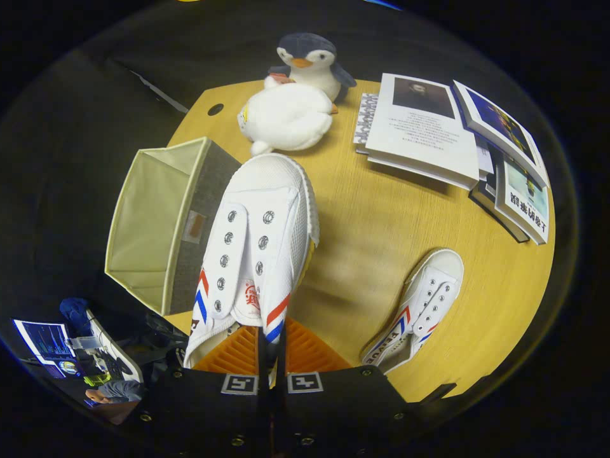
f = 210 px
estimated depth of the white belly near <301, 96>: 28 cm
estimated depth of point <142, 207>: 31 cm
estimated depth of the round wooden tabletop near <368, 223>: 33 cm
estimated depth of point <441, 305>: 22 cm
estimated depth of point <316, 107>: 29 cm
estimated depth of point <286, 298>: 11 cm
